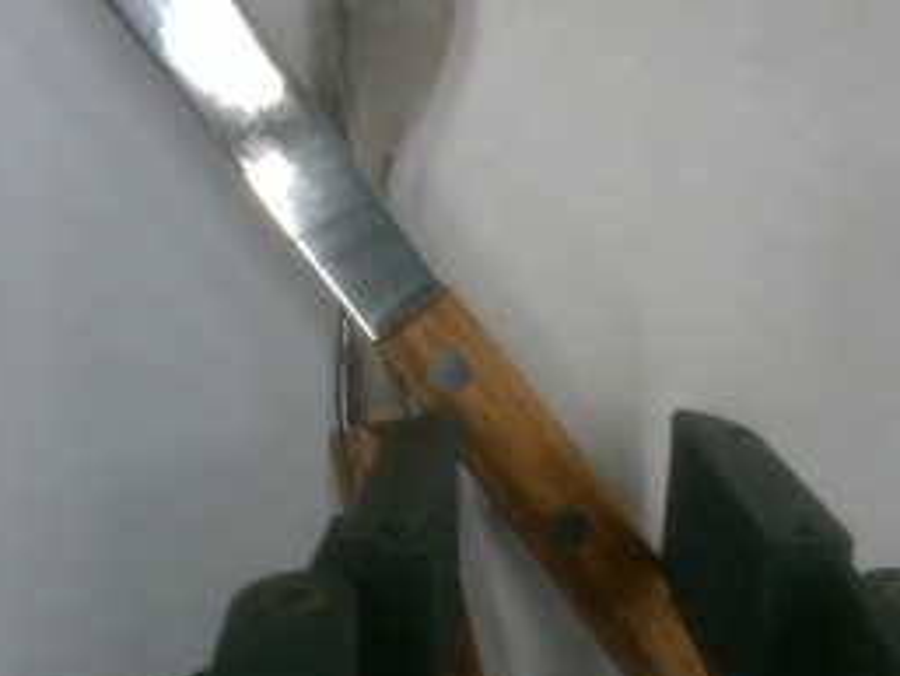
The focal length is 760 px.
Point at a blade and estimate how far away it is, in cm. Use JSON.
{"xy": [201, 40], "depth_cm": 10.7}
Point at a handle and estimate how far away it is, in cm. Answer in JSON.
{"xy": [520, 453], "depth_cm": 10.9}
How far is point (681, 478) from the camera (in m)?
0.094
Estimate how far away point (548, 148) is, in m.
0.118
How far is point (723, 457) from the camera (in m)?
0.085
